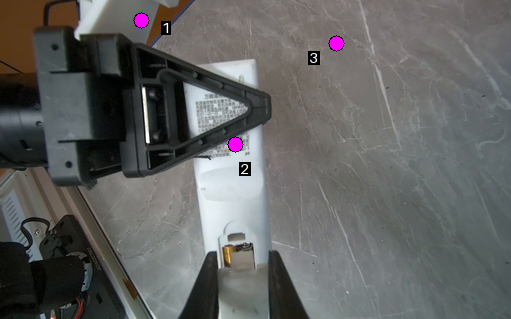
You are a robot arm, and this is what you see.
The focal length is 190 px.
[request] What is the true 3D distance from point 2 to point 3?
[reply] Approximately 30.6cm
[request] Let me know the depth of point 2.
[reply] Approximately 12.5cm
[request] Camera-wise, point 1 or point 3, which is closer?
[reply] Point 1
